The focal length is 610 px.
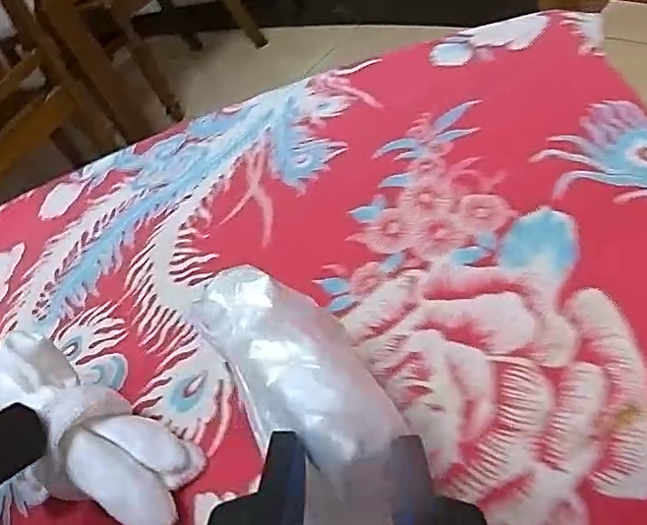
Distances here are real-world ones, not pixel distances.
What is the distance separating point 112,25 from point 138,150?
4.295 ft

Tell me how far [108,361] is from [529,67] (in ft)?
0.818

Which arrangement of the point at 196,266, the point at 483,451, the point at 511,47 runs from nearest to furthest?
the point at 483,451 < the point at 196,266 < the point at 511,47

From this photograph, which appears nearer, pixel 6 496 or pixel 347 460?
pixel 347 460

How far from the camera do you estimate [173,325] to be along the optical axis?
25.1 cm

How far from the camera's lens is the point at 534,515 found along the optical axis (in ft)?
0.477

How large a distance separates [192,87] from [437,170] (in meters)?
1.727

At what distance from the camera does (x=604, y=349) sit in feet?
0.560

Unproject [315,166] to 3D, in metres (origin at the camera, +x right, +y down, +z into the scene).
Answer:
(-0.004, -0.047, 0.292)

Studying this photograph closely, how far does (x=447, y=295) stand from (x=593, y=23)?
0.232 metres

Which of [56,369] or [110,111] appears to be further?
[110,111]

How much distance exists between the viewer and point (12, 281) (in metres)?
0.335

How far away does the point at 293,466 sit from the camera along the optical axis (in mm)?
108

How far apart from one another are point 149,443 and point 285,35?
1832 millimetres

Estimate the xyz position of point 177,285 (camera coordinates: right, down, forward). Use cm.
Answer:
(-6.6, 1.0, 26.8)

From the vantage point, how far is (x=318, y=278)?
0.781 feet

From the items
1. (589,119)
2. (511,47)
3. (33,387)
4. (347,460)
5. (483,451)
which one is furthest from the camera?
(511,47)

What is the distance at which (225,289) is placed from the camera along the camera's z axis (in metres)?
0.158

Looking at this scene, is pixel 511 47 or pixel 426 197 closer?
pixel 426 197

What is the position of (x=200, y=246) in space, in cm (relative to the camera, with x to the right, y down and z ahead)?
(-5.8, -0.8, 28.2)

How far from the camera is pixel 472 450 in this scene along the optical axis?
16.5cm

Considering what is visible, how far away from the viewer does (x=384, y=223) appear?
24.5cm

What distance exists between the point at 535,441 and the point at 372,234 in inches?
4.41
